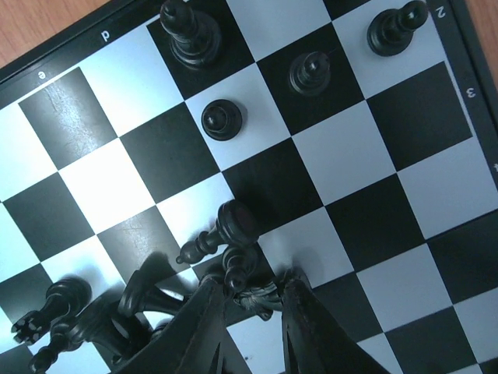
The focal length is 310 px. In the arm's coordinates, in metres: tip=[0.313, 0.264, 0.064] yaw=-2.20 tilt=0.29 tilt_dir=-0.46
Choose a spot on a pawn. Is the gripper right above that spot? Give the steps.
Pawn: at (391, 29)
Going straight down, the gripper lands at: (256, 258)
Gap right in the image ≈ 0.045 m
Gap up in the image ≈ 0.085 m
Image right, in the arm's axes = (cos(yaw), sin(yaw)) = (cos(-2.20), sin(-2.20)) = (-0.589, -0.808)
Image up, in the arm's axes = (-sin(yaw), cos(yaw)) = (0.808, -0.589)
Move = gap right × image right + gap up × image up = 0.045 × (-0.589, -0.808) + 0.085 × (0.808, -0.589) = (0.042, -0.086) m
New position = tip + move = (0.313, 0.264) + (0.042, -0.086) = (0.355, 0.178) m
Length of the move = √(0.042² + (-0.086)²) = 0.096 m
Lined up (within 0.02 m)? 0.096 ≥ 0.02, so no
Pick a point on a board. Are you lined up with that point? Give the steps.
Board: at (366, 179)
Going straight down, the gripper lands at: (256, 258)
Gap right in the image ≈ 0.044 m
Gap up in the image ≈ 0.032 m
Image right, in the arm's axes = (cos(yaw), sin(yaw)) = (cos(-2.20), sin(-2.20)) = (-0.589, -0.808)
Image up, in the arm's axes = (-sin(yaw), cos(yaw)) = (0.808, -0.589)
Move = gap right × image right + gap up × image up = 0.044 × (-0.589, -0.808) + 0.032 × (0.808, -0.589) = (0.000, -0.054) m
New position = tip + move = (0.313, 0.264) + (0.000, -0.054) = (0.313, 0.210) m
Length of the move = √(0.000² + (-0.054)²) = 0.054 m
Lined up (within 0.02 m)? 0.054 ≥ 0.02, so no
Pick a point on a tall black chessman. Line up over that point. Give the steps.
Tall black chessman: at (194, 31)
Going straight down, the gripper lands at: (256, 258)
Gap right in the image ≈ -0.019 m
Gap up in the image ≈ 0.081 m
Image right, in the arm's axes = (cos(yaw), sin(yaw)) = (cos(-2.20), sin(-2.20)) = (-0.589, -0.808)
Image up, in the arm's axes = (-sin(yaw), cos(yaw)) = (0.808, -0.589)
Move = gap right × image right + gap up × image up = -0.019 × (-0.589, -0.808) + 0.081 × (0.808, -0.589) = (0.077, -0.032) m
New position = tip + move = (0.313, 0.264) + (0.077, -0.032) = (0.390, 0.232) m
Length of the move = √(0.077² + (-0.032)²) = 0.083 m
Lined up before the move (within 0.02 m)? 0.083 ≥ 0.02, so no
